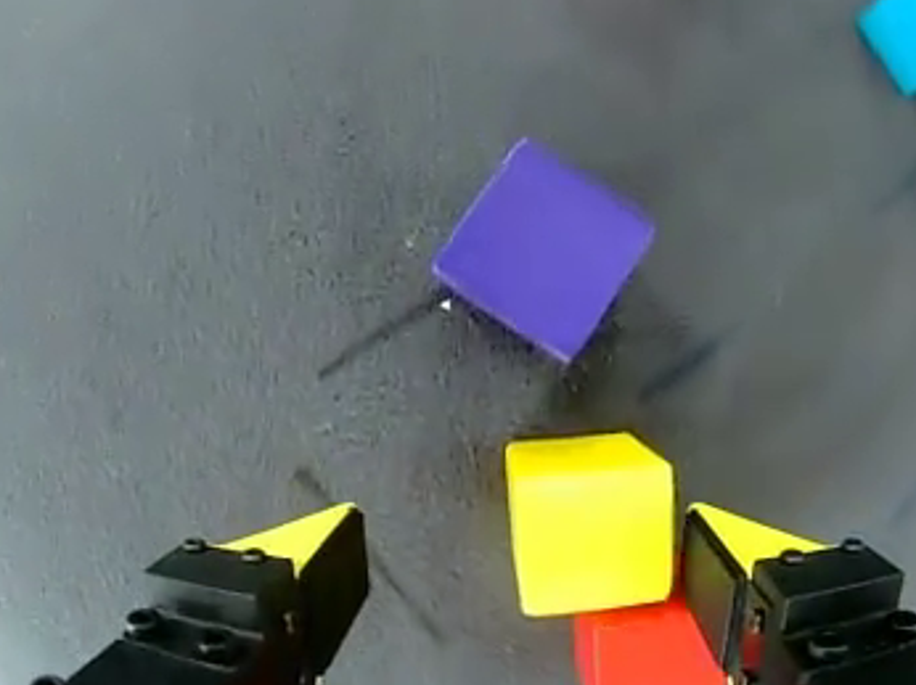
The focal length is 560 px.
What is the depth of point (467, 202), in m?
0.12
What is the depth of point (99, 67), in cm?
11.2
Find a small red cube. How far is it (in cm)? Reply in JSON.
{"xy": [641, 657], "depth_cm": 9.7}
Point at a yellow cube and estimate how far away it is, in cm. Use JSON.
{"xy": [594, 493], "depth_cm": 9.5}
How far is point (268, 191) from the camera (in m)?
0.12
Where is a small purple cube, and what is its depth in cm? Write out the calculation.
Location: (546, 241)
Opposite edges: (498, 319), (591, 177)
Size in pixels = sqrt((591 - 498)^2 + (319 - 177)^2) = 170 px
Actual size: about 3.0 cm
Distance from the camera = focal length * actual size / size in pixels = 560 * 3.0 / 170 = 9.9 cm
